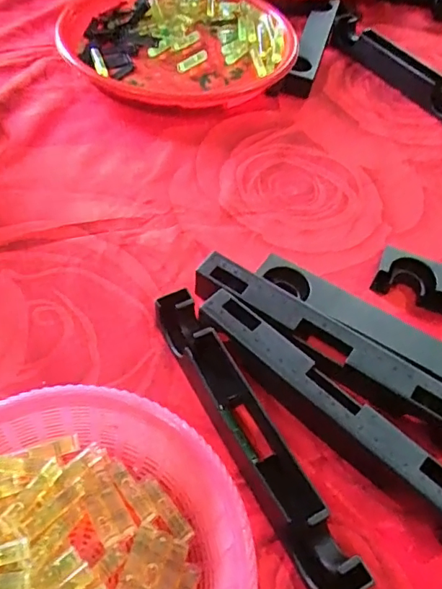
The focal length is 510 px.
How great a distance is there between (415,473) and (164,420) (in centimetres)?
14.0

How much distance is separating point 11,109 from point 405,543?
1.561 ft

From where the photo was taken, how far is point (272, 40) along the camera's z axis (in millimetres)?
572

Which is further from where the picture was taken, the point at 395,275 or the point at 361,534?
the point at 395,275

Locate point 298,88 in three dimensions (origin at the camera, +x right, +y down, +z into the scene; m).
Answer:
(0.081, -0.217, 0.539)

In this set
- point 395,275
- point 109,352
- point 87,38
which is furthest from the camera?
point 87,38

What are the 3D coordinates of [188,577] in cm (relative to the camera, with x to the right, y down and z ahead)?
(-1.7, 14.4, 26.3)

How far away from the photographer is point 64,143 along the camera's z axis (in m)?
0.461

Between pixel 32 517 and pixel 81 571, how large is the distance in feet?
0.118

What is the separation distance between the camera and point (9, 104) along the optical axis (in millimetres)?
481

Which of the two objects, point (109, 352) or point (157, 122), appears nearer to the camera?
point (109, 352)

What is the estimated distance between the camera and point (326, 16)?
2.010ft

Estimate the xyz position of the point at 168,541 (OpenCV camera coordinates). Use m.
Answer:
(-0.028, 0.129, 0.271)

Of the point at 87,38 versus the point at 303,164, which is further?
the point at 87,38

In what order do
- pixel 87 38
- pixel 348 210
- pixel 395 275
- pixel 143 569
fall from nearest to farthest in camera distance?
1. pixel 143 569
2. pixel 395 275
3. pixel 348 210
4. pixel 87 38

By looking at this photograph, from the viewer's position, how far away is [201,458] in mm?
263

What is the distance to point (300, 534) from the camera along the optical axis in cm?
27.3

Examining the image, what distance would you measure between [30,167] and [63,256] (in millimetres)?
107

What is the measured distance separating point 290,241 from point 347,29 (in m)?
0.345

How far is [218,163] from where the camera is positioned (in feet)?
1.530

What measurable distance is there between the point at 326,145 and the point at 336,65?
155 mm

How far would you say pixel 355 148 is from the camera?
1.632 feet

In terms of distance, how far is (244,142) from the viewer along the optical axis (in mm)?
489
